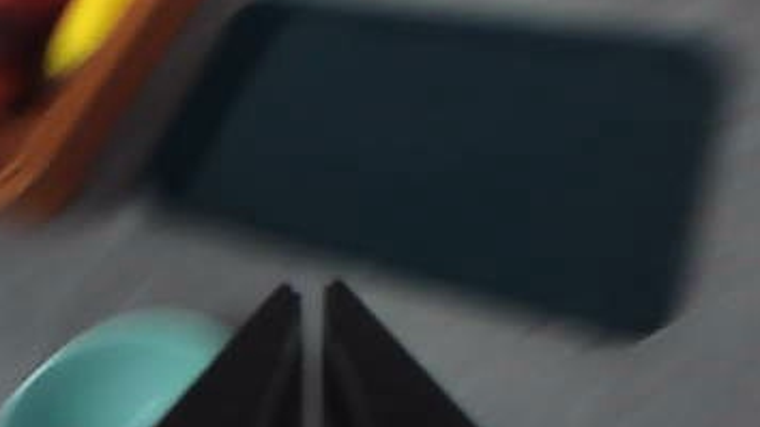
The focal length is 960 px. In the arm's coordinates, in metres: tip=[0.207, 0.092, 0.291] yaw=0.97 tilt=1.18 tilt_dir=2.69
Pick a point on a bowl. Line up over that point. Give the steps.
Bowl: pixel (106, 387)
Spot straight below the gripper: below the image
Gap right in the image ≈ -0.168 m
Gap up in the image ≈ 0.131 m
Image right, in the arm's axes = (cos(yaw), sin(yaw)) = (cos(0.97), sin(0.97)) = (0.565, 0.825)
Image up, in the arm's axes = (-sin(yaw), cos(yaw)) = (-0.825, 0.565)
Move = gap right × image right + gap up × image up = -0.168 × (0.565, 0.825) + 0.131 × (-0.825, 0.565) = (-0.203, -0.065) m
Target = tip + move = (0.207, 0.092) + (-0.203, -0.065) = (0.004, 0.027) m
Length of the move = √((-0.203)² + (-0.065)²) = 0.213 m
Already lined up (within 0.02 m)? 0.213 ≥ 0.02, so no
